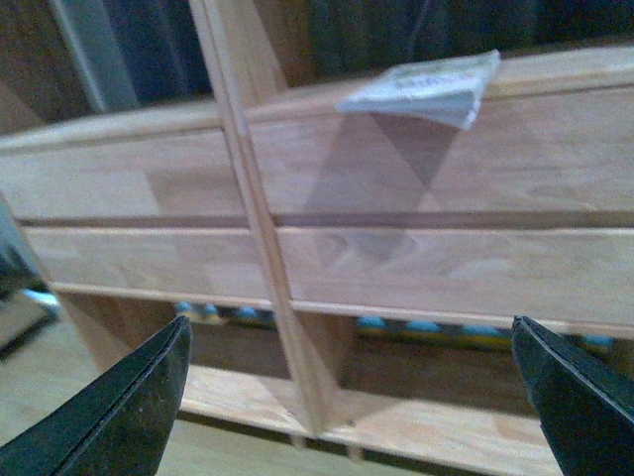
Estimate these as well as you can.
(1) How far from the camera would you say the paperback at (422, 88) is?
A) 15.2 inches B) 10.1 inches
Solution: A
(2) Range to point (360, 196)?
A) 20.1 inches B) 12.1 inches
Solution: A
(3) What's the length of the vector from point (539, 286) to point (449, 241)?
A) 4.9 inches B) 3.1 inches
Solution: A
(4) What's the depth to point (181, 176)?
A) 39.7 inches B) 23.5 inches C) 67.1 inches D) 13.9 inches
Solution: B
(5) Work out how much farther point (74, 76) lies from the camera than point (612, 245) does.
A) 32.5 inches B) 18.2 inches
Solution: B
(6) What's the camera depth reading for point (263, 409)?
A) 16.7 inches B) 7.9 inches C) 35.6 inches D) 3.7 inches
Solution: C
